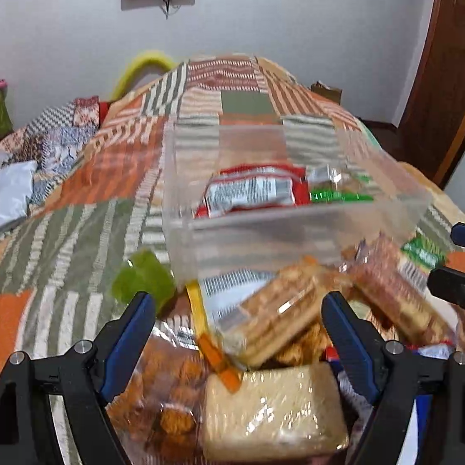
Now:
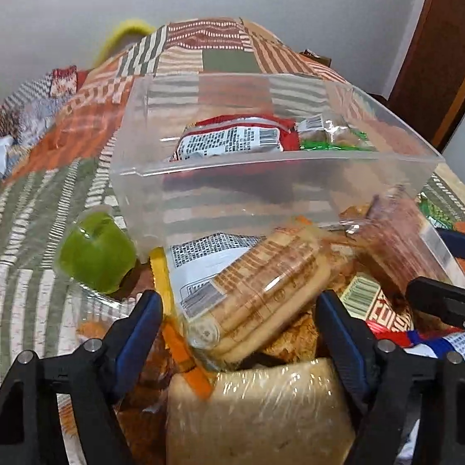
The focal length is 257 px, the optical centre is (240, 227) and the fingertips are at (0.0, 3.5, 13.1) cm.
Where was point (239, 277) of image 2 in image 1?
[260, 303]
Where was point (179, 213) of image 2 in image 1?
[209, 252]
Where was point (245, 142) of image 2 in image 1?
[263, 192]
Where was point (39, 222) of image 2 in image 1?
[83, 252]
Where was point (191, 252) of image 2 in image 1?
[220, 284]
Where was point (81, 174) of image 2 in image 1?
[119, 211]
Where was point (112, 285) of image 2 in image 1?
[155, 308]
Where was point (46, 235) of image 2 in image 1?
[91, 265]
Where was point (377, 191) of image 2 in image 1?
[367, 235]
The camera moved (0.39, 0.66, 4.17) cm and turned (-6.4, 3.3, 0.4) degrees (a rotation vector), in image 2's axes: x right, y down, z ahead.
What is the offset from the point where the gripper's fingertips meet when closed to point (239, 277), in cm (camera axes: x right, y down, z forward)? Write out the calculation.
In image 1: (260, 303)
Lens distortion: small
Without the rotation = (260, 303) rotated by (6.4, -3.3, -0.4) degrees = (245, 272)
Disparity in x = 245 − 239 = 6 px, too small to triangulate
Estimated depth ≈ 11.4 cm
Right of the camera = (x − centre x) × depth ÷ focal length = (239 − 240) × 11.4 ÷ 257 = 0.0 cm
Down from the camera = (y − centre y) × depth ÷ focal length = (277 − 227) × 11.4 ÷ 257 = 2.2 cm
From the fingertips = (right, down, depth) − fingertips = (0.0, 2.2, 11.4) − (0.0, 3.5, 13.1) = (0.0, -1.3, -1.7) cm
Between the fingers? maybe
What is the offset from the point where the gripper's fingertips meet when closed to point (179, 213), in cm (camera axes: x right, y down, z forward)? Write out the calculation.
In image 1: (209, 252)
Lens distortion: too large to triangulate
Estimated depth ≈ 14.8 cm
Right of the camera = (x − centre x) × depth ÷ focal length = (179 − 240) × 14.8 ÷ 257 = -3.5 cm
Down from the camera = (y − centre y) × depth ÷ focal length = (213 − 227) × 14.8 ÷ 257 = -0.8 cm
From the fingertips = (right, down, depth) − fingertips = (-3.5, -0.8, 14.8) − (0.0, 3.5, 13.1) = (-3.5, -4.3, 1.7) cm
Between the fingers? no
